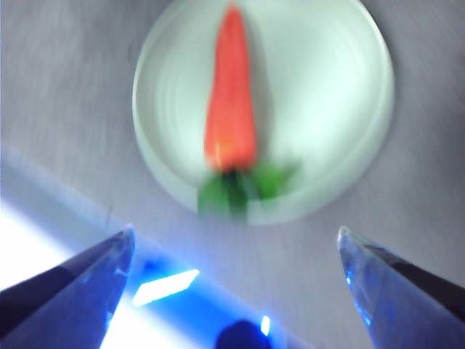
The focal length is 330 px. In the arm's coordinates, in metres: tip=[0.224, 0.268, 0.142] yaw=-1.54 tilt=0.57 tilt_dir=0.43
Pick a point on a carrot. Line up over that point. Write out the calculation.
Carrot: at (231, 109)
Spot straight below the gripper: (277, 230)
Offset right in the image ~ -0.028 m
Offset up in the image ~ 0.090 m
Image right, in the arm's axes = (cos(yaw), sin(yaw)) = (cos(-1.54), sin(-1.54)) = (0.031, -1.000)
Image up, in the arm's axes = (-sin(yaw), cos(yaw)) = (1.000, 0.031)
Move = offset right * image right + offset up * image up = -0.028 * (0.031, -1.000) + 0.090 * (1.000, 0.031) = (0.089, 0.031) m
Target = tip + move = (0.224, 0.268) + (0.089, 0.031) = (0.313, 0.299) m
Distance to move = sqrt(0.089**2 + 0.031**2) = 0.094 m
Lined up before the move (within 0.02 m)? 0.094 >= 0.02, so no
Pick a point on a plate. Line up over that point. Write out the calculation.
Plate: at (327, 81)
Spot straight below the gripper: (277, 230)
Offset right in the image ~ 0.043 m
Offset up in the image ~ 0.118 m
Image right, in the arm's axes = (cos(yaw), sin(yaw)) = (cos(-1.54), sin(-1.54)) = (0.031, -1.000)
Image up, in the arm's axes = (-sin(yaw), cos(yaw)) = (1.000, 0.031)
Move = offset right * image right + offset up * image up = 0.043 * (0.031, -1.000) + 0.118 * (1.000, 0.031) = (0.119, -0.039) m
Target = tip + move = (0.224, 0.268) + (0.119, -0.039) = (0.343, 0.229) m
Distance to move = sqrt(0.119**2 + (-0.039)**2) = 0.125 m
Lined up before the move (within 0.02 m)? 0.125 >= 0.02, so no
